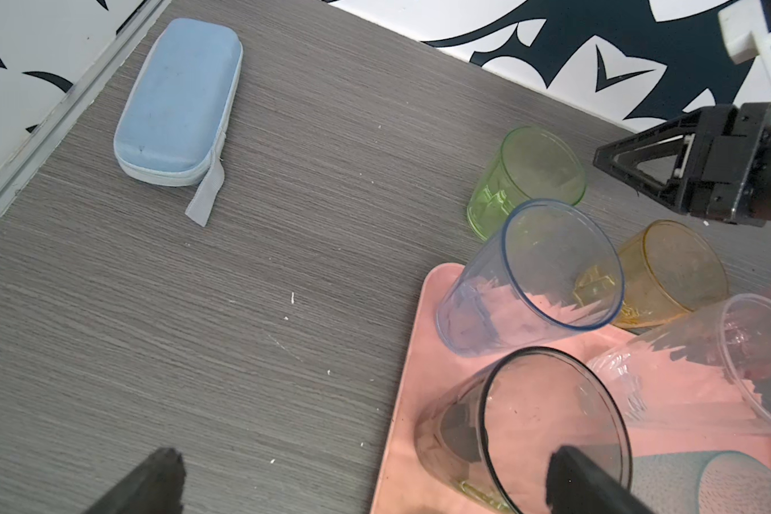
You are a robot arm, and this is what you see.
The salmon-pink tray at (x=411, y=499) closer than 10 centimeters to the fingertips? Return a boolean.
False

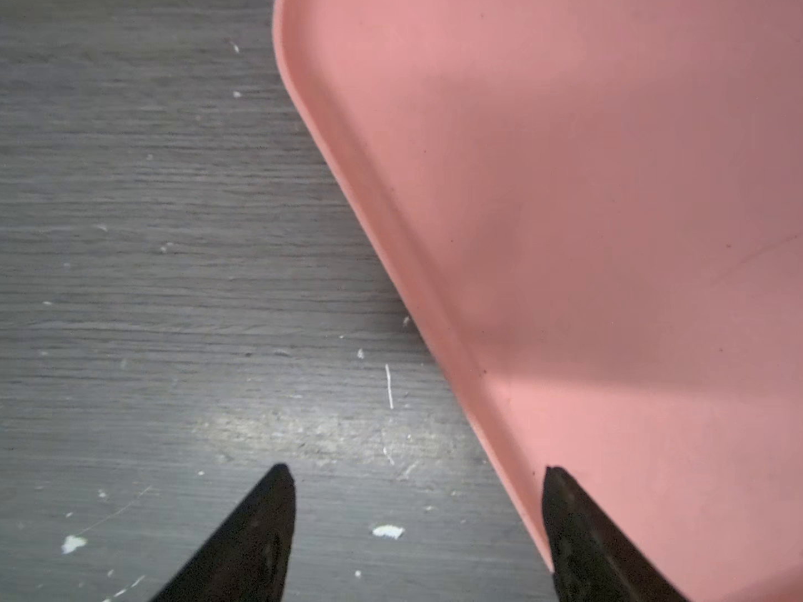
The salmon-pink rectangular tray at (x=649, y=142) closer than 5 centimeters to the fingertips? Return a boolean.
False

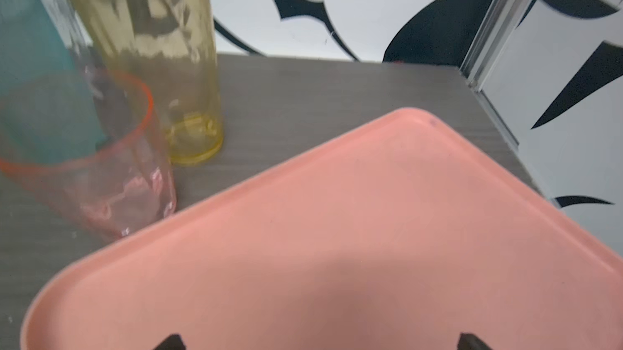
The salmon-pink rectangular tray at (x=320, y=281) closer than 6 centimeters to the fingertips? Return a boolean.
False

